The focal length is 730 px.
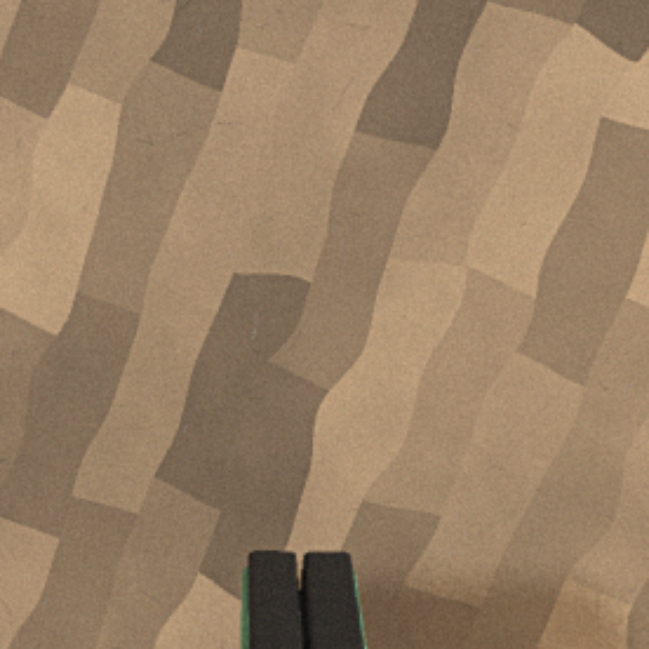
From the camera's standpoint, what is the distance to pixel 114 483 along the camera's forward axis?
17.3cm

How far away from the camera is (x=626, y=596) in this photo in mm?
179

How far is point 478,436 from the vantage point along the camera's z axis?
177 millimetres

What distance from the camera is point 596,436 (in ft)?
0.59

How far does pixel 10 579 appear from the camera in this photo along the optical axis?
171 millimetres

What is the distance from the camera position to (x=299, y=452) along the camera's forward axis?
175mm

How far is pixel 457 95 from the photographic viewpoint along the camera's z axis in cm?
17.8

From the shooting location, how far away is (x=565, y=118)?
179 mm

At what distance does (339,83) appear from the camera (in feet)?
0.58
